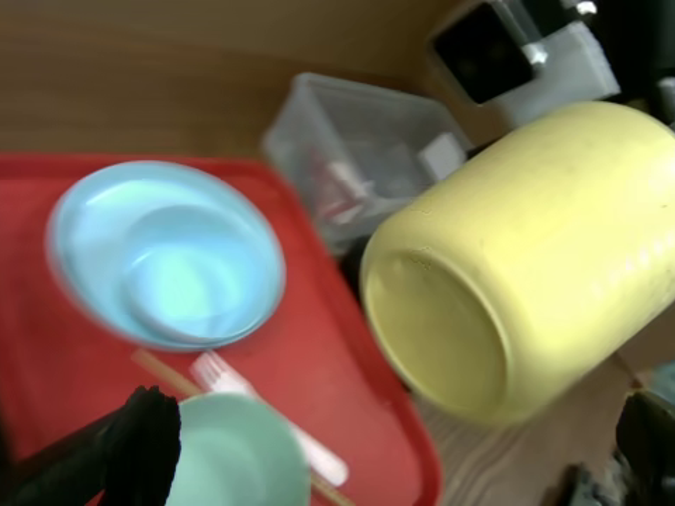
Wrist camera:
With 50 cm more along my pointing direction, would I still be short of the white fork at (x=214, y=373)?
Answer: no
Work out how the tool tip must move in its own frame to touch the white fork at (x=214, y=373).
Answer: left by 14.7 cm, down by 17.0 cm, forward by 21.0 cm
